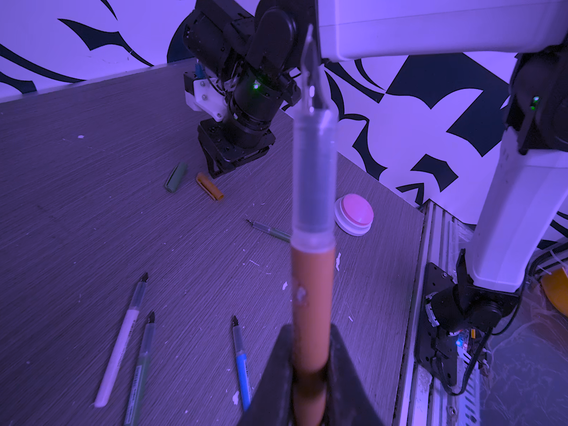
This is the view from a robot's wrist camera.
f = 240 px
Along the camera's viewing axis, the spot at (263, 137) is 36.4 centimeters out.
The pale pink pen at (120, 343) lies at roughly 27.2 centimeters from the camera.
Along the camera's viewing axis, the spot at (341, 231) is 46.1 centimeters out.
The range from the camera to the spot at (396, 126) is 56.2 centimeters.
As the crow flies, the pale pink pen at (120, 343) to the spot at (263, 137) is 28.8 centimeters.
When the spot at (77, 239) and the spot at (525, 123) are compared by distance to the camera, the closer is the spot at (525, 123).
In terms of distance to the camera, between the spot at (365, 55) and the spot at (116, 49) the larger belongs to the spot at (116, 49).
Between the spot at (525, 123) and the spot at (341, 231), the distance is 30.9 centimeters.
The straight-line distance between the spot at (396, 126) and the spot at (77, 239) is 63.1 centimeters.
